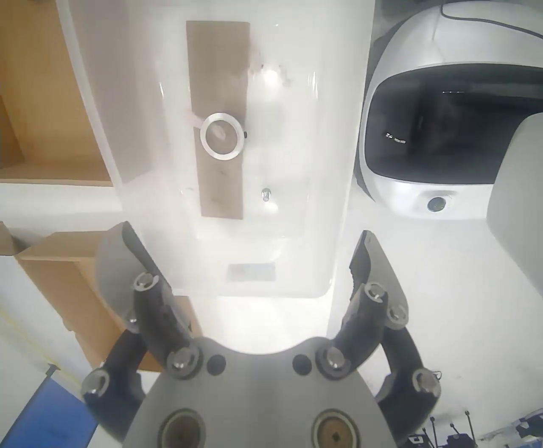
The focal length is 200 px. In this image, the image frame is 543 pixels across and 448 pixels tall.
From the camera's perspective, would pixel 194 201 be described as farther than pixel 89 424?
No

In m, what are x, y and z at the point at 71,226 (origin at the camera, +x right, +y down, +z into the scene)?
(-0.325, 0.004, 0.327)

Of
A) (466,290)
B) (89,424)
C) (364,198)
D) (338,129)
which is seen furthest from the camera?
(89,424)

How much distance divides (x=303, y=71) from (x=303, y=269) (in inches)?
8.51

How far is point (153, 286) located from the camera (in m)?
0.077

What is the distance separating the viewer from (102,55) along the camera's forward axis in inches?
5.97

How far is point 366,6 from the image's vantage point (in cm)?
12.1

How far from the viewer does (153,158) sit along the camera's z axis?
25.9 centimetres

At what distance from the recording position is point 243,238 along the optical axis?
315 millimetres

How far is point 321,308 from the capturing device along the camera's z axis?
15.07 inches

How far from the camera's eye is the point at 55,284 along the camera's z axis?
337 mm

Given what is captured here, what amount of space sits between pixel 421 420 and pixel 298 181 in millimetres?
236

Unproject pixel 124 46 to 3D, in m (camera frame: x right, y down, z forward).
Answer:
(-0.134, -0.170, 0.180)

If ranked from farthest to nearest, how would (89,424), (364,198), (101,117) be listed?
(89,424) > (364,198) > (101,117)

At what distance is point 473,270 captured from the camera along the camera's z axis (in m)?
1.184

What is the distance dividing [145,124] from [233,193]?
0.132 m

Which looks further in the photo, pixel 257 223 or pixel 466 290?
pixel 466 290

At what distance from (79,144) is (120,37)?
149mm

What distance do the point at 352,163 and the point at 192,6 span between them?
0.214 meters

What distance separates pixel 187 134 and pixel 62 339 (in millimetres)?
3074

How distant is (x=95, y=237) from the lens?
0.307m

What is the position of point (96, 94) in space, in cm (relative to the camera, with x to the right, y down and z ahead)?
(-13.0, -10.0, 14.7)

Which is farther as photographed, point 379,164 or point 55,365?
point 55,365
